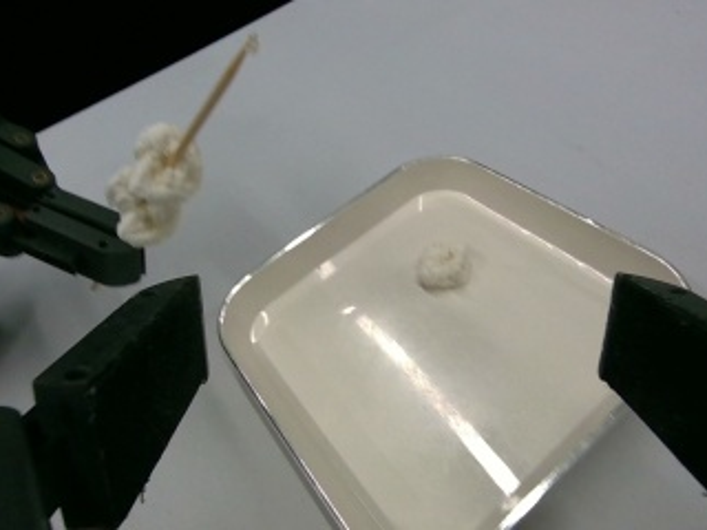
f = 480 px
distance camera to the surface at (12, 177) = 18.0 centimetres
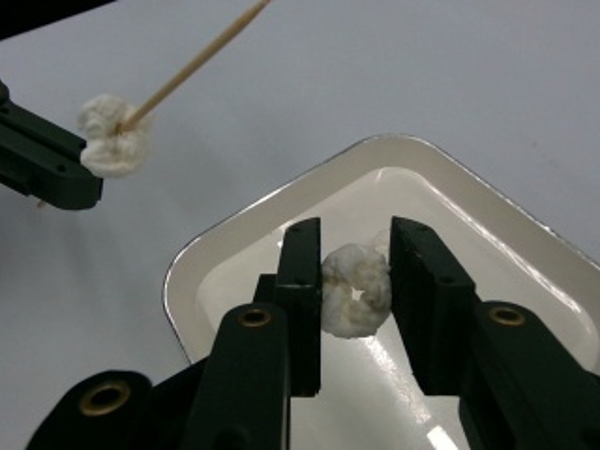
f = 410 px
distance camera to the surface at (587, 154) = 20.8 centimetres
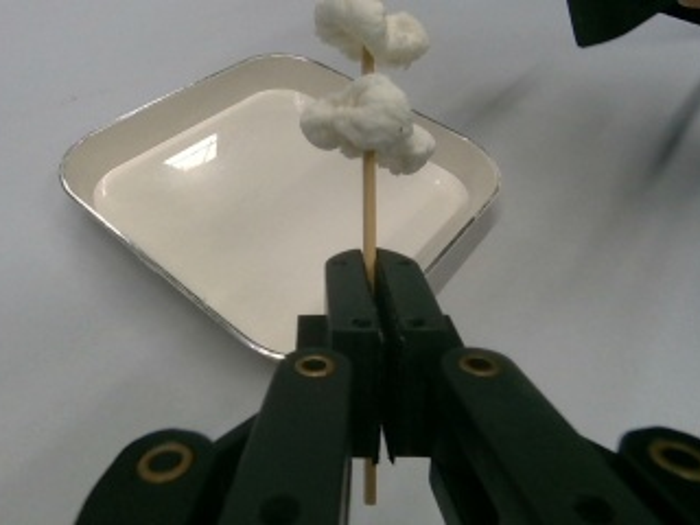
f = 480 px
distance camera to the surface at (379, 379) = 7.9 centimetres
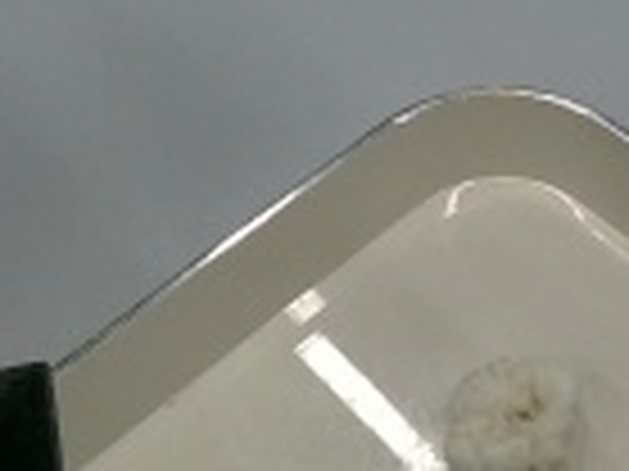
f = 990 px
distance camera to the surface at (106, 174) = 22.3 centimetres
